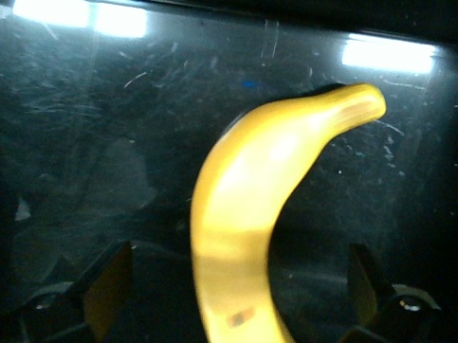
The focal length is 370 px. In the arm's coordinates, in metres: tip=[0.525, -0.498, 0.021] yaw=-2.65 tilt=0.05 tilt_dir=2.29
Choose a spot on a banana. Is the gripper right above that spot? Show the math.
Banana: at (252, 170)
Going straight down, the gripper lands at: (239, 263)
Gap right in the image ≈ 0.007 m
Gap up in the image ≈ 0.046 m
Image right, in the arm's axes = (cos(yaw), sin(yaw)) = (cos(-2.65), sin(-2.65)) = (-0.882, -0.472)
Image up, in the arm's axes = (-sin(yaw), cos(yaw)) = (0.472, -0.882)
Move = gap right × image right + gap up × image up = 0.007 × (-0.882, -0.472) + 0.046 × (0.472, -0.882) = (0.016, -0.044) m
Target = tip + move = (0.525, -0.498) + (0.016, -0.044) = (0.541, -0.542) m
Length of the move = √(0.016² + (-0.044)²) = 0.047 m
Lined up (within 0.02 m)? 0.047 ≥ 0.02, so no
